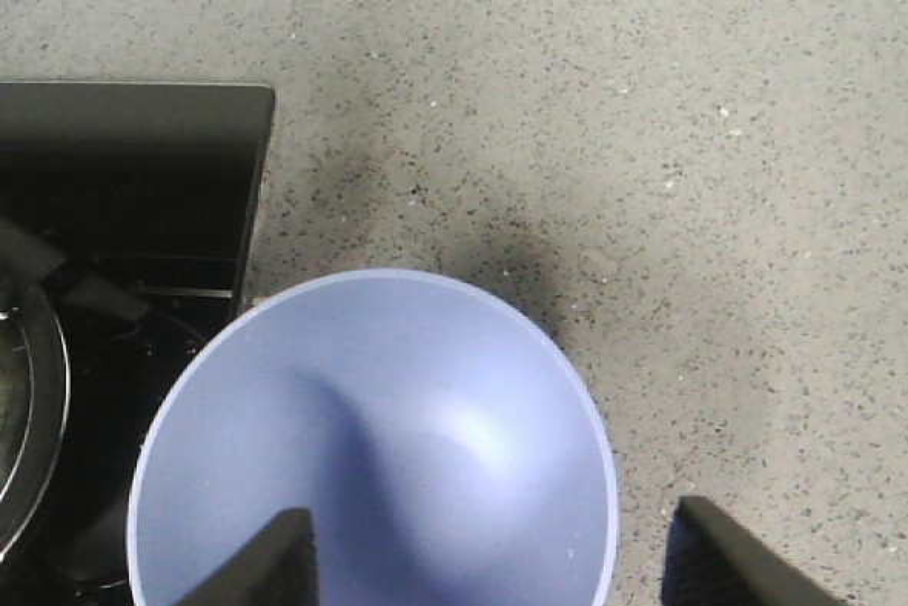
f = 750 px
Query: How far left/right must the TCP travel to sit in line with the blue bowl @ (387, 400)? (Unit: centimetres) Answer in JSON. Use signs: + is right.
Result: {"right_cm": -3.9}
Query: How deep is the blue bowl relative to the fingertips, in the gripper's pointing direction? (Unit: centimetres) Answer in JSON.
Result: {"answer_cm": 15.8}
